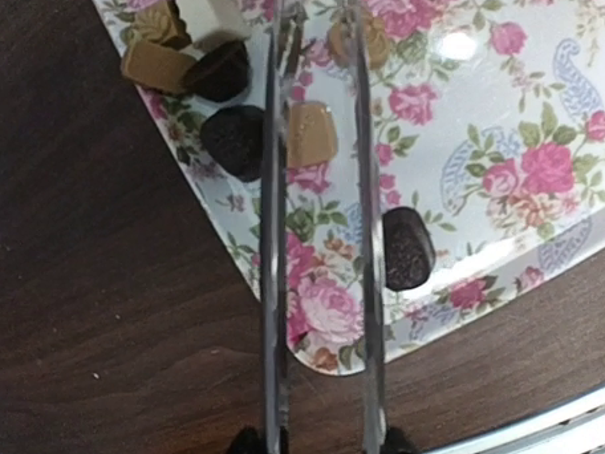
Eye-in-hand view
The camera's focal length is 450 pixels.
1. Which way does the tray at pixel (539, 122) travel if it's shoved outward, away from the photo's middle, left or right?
right
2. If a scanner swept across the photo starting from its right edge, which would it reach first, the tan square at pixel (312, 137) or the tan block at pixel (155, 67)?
the tan square
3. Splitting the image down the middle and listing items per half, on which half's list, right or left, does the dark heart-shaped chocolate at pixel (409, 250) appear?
right
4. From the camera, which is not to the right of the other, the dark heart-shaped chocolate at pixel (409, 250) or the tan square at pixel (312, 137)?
the tan square
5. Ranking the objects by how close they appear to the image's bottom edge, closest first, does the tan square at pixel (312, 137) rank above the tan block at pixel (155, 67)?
yes
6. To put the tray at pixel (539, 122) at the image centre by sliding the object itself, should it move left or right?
left
